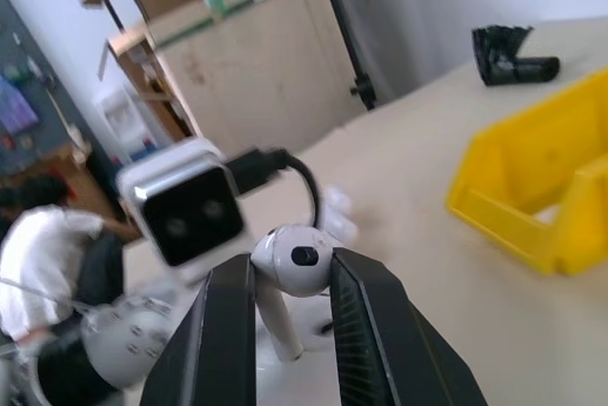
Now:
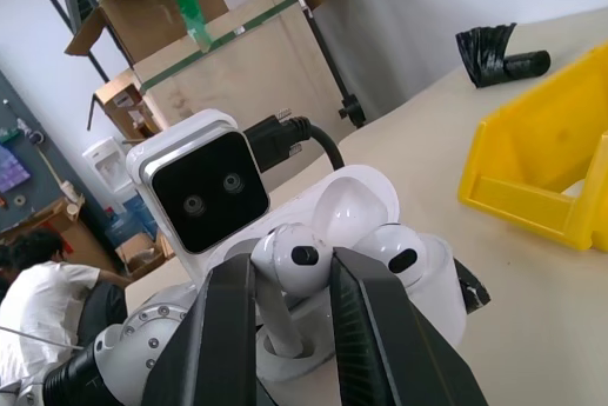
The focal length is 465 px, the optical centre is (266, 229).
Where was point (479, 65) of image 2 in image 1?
[490, 63]
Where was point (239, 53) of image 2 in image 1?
[256, 21]
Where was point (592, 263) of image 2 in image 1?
[555, 284]
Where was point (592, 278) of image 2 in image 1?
[550, 300]
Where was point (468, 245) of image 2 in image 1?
[450, 252]
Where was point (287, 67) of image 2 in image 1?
[303, 40]
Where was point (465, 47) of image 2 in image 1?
[479, 44]
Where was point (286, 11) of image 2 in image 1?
out of view
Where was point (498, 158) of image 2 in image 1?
[486, 172]
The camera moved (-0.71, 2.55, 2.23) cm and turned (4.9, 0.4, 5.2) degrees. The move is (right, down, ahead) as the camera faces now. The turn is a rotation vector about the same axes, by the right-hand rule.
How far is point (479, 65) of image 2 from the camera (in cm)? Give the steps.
In image 1: (490, 63)
Lens distortion: small
With the camera's turn undone = (490, 63) rotated by (-4.9, -0.4, -5.2) degrees = (466, 88)
Disparity in y = 88 − 65 = 23 px
Pixels from centre = 88 − 229 = -141 px
Depth = (focal length × move down − pixels from centre × move ahead) ÷ disparity = (465 × 2.55 − (-141) × 2.23) ÷ 23 = (1185.75 − (-314.43)) ÷ 23 = 1500.18 ÷ 23 = 65.2 cm
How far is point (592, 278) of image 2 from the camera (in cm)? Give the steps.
In image 1: (550, 300)
Lens distortion: small
With the camera's turn undone = (550, 300) rotated by (-4.9, -0.4, -5.2) degrees = (557, 314)
Disparity in y = 314 − 278 = 36 px
Pixels from centre = 314 − 229 = 85 px
Depth = (focal length × move down − pixels from centre × move ahead) ÷ disparity = (465 × 2.55 − 85 × 2.23) ÷ 36 = (1185.75 − 189.55) ÷ 36 = 996.2 ÷ 36 = 27.7 cm
